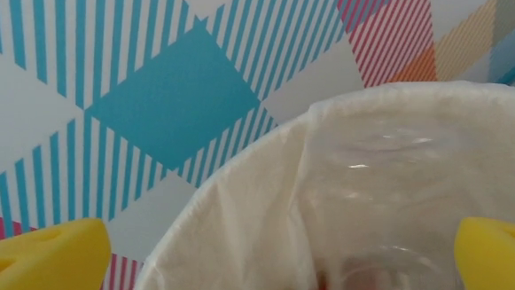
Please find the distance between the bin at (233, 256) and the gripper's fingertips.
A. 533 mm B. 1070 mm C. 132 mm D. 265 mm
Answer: C. 132 mm
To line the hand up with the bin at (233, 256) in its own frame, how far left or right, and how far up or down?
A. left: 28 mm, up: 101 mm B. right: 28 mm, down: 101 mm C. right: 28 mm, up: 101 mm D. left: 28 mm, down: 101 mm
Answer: D. left: 28 mm, down: 101 mm
